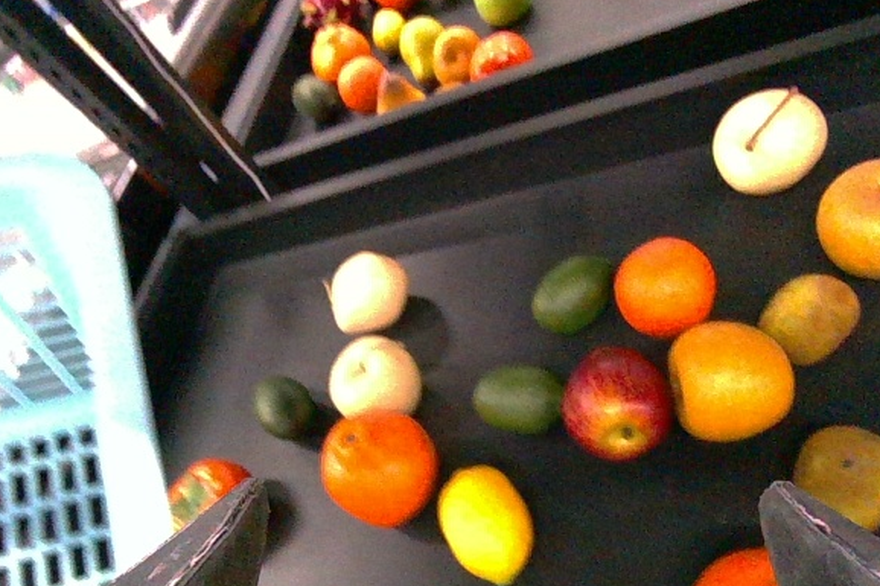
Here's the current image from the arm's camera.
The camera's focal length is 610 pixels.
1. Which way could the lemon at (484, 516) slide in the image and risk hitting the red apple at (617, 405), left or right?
right
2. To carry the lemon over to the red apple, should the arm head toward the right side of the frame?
yes
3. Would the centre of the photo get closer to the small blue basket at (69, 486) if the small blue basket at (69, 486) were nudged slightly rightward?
yes
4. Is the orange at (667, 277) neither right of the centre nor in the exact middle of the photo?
no
